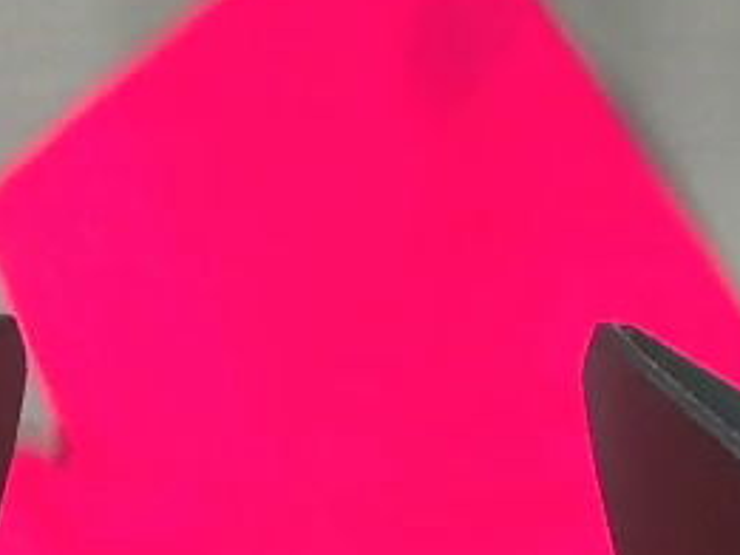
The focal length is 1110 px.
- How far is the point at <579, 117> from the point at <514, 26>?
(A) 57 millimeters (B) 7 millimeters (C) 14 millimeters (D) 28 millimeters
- (D) 28 millimeters
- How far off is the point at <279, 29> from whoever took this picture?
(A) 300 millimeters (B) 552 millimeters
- (A) 300 millimeters
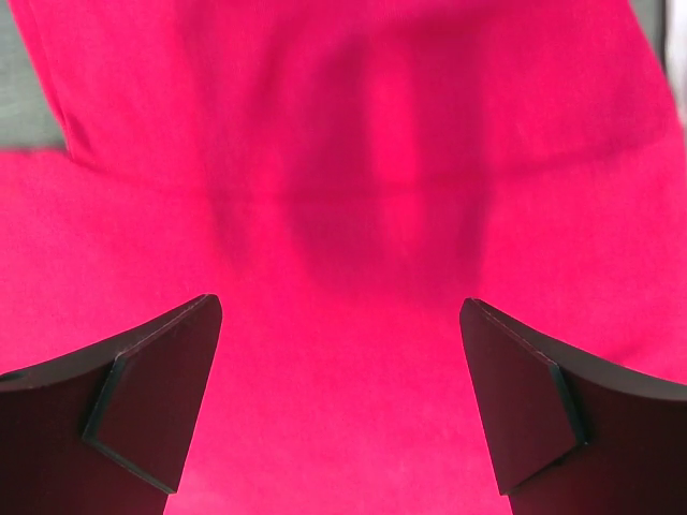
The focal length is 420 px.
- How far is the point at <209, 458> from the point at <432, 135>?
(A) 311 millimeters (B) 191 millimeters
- (B) 191 millimeters
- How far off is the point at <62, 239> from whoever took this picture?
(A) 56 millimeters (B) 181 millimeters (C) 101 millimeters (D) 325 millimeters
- (B) 181 millimeters
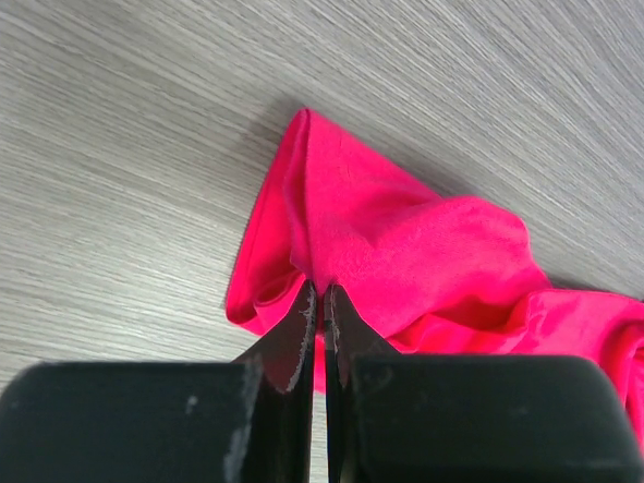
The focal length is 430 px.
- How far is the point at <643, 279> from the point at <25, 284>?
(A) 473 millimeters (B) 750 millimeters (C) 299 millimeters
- (A) 473 millimeters
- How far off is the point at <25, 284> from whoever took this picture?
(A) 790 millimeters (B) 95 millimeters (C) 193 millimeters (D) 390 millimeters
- (C) 193 millimeters
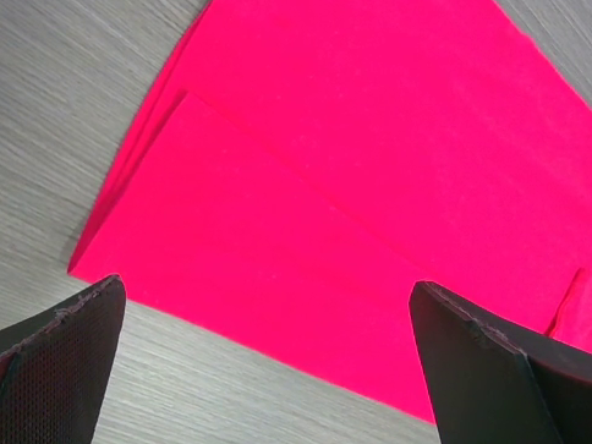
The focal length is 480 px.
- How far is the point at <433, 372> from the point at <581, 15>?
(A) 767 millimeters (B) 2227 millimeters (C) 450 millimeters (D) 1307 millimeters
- (C) 450 millimeters
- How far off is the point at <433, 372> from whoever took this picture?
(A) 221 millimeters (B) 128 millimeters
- (B) 128 millimeters
